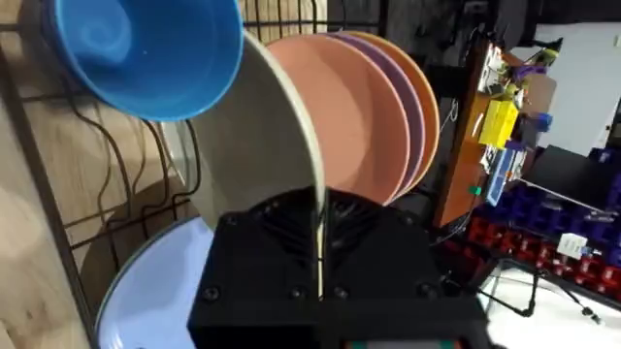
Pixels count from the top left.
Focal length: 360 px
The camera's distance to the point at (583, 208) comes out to 132 inches.
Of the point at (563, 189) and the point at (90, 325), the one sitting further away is the point at (563, 189).
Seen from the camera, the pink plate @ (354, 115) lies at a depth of 12 inches.
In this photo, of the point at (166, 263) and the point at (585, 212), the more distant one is the point at (585, 212).
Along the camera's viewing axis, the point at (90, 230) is 11 inches out.
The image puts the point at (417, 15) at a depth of 88 inches.
